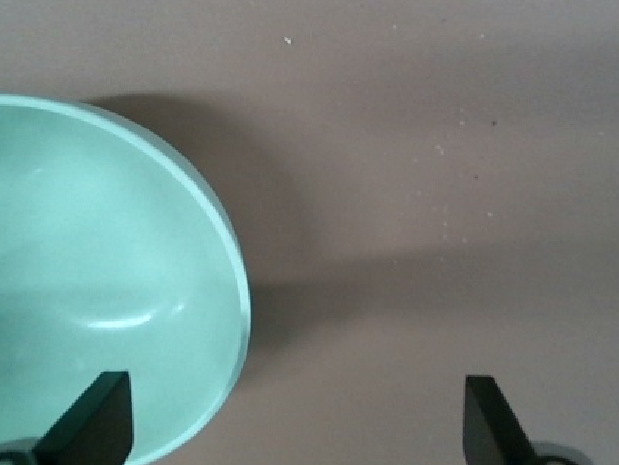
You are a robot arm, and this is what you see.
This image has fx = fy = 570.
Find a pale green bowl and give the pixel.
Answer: (28, 281)
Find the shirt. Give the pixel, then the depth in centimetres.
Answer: can't see any shirt
